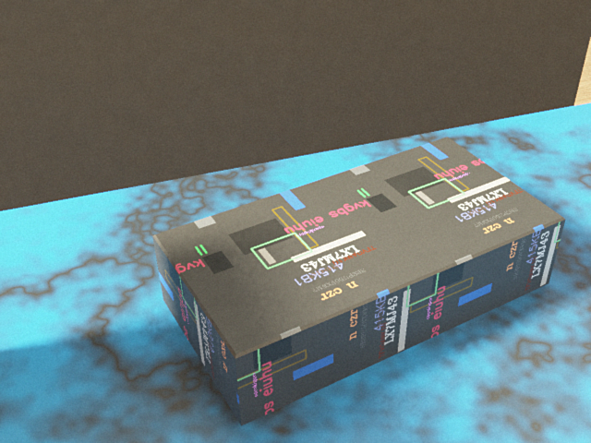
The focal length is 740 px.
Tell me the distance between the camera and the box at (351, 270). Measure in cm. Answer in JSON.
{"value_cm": 24.5}
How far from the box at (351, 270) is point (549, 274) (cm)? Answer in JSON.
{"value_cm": 8.8}
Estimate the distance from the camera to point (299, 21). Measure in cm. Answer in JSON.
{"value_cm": 58.3}
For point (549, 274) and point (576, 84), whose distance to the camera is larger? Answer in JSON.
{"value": "point (576, 84)"}
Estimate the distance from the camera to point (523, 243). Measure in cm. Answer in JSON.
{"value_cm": 26.1}
